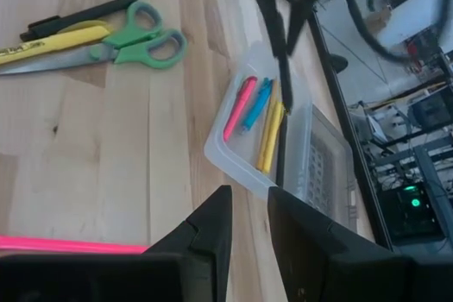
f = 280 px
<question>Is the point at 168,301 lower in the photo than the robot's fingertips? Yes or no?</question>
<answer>Yes.</answer>
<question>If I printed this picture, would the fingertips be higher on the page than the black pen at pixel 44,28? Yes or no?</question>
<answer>No.</answer>
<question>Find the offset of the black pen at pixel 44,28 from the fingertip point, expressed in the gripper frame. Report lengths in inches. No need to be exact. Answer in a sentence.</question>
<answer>Move 6 inches left, 3 inches up and 6 inches forward.</answer>
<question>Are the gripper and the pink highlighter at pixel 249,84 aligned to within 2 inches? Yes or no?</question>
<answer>yes</answer>
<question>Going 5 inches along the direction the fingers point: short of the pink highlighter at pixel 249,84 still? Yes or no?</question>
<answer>yes</answer>
